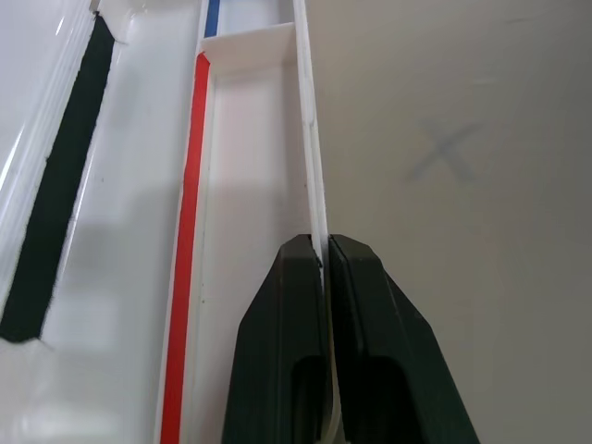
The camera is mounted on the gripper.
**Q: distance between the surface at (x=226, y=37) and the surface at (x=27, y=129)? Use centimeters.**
7.4 cm

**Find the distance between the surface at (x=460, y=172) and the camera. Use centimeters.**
11.2 cm

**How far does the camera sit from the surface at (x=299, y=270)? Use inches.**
3.0 in

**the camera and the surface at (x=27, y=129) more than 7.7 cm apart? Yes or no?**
yes

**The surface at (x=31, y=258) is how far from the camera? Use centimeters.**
10.3 cm

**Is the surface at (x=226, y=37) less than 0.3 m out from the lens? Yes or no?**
yes

